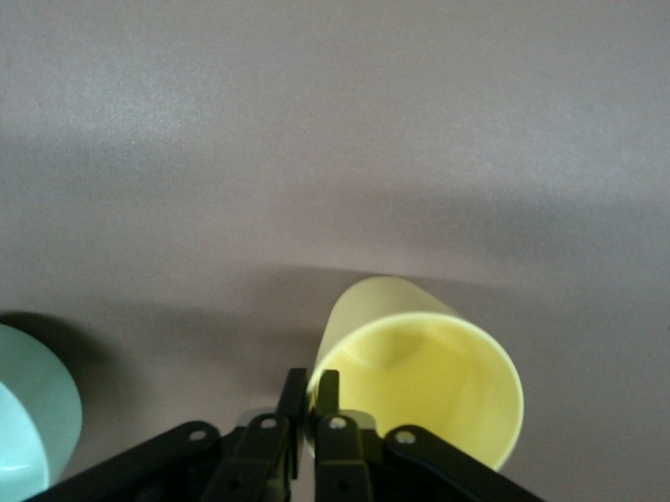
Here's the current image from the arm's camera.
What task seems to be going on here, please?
Grasping or moving a cup.

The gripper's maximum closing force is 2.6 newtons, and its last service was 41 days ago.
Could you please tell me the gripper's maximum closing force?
The gripper's maximum closing force is 2.6 newtons.

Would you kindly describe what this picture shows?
A black gripper is at the rim of a yellow cup on a plain grey surface, with part of a pale blue-green cup at the left edge.

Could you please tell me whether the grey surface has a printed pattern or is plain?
The grey surface is plain, with no printed pattern on it.

is the camera less than 40cm away from the spot at 31,419
yes

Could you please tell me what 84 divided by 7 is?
84 divided by 7 is 12.

